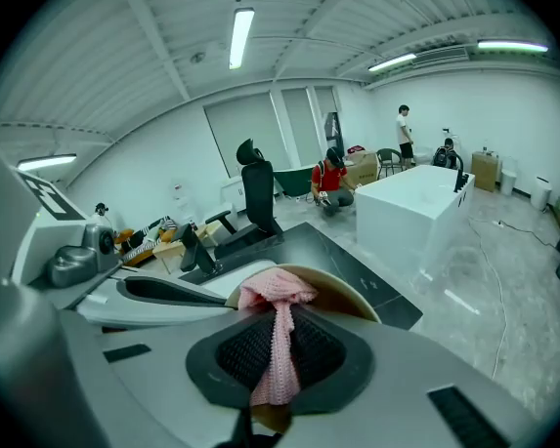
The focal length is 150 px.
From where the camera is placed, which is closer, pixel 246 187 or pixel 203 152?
pixel 246 187

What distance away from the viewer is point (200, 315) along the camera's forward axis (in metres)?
0.08

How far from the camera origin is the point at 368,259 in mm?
1236

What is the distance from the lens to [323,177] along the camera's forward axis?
6.097ft

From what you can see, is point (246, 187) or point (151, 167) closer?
point (246, 187)

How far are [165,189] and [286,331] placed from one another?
12.104 feet

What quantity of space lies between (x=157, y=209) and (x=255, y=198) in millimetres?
2967

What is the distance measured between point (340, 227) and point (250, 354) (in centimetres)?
191.9

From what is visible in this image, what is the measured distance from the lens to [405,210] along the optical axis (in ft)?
2.61

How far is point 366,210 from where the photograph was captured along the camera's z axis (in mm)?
1156

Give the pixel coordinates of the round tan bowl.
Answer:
(350,291)

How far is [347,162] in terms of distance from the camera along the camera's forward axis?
9.180 feet

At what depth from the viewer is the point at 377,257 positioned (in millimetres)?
1199

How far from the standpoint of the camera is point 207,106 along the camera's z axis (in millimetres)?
2511

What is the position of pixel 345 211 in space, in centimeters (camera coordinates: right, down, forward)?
(99.9, -20.0, 213.3)

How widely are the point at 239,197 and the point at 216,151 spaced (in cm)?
112.8

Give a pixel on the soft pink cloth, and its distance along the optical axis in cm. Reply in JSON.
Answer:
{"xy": [277, 295], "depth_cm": 10.5}

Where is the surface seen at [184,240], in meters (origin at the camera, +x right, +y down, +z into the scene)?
(-0.280, 0.047, 0.387)
